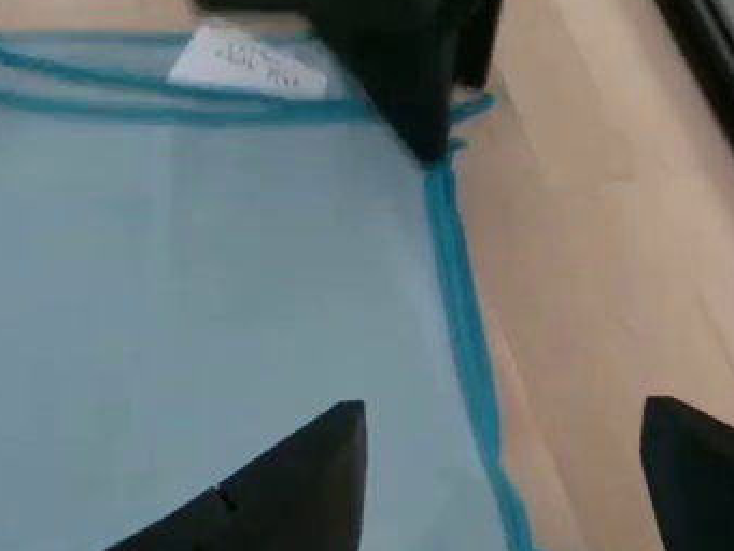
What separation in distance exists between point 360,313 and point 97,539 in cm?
10.3

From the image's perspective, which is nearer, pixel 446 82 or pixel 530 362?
pixel 446 82

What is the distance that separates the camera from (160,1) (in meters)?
0.273

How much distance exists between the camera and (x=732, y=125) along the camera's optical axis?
326 millimetres

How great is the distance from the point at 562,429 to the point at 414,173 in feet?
0.363

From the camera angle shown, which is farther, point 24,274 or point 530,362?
point 530,362

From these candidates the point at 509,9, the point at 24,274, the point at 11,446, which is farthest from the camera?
the point at 509,9

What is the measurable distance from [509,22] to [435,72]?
132 millimetres

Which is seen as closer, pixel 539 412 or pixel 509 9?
pixel 539 412

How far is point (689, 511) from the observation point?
0.085m

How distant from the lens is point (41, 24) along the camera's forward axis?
0.256 m

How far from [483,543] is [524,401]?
55 millimetres

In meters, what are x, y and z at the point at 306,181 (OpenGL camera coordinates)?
(-0.021, 0.033, -0.256)

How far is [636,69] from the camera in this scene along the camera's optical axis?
1.084 feet

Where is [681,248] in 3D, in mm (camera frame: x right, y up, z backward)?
(136, 12, -291)

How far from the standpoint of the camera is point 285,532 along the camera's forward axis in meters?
0.067

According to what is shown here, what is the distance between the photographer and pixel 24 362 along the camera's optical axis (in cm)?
20.6

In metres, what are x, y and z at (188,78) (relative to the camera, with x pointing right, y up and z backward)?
(-0.063, 0.070, -0.261)

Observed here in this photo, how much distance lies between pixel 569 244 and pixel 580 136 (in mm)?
57

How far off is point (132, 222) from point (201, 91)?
0.192 ft

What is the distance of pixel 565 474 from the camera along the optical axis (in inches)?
9.19

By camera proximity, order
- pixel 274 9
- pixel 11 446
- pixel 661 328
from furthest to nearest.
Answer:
pixel 661 328, pixel 11 446, pixel 274 9

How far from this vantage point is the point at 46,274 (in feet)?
0.717
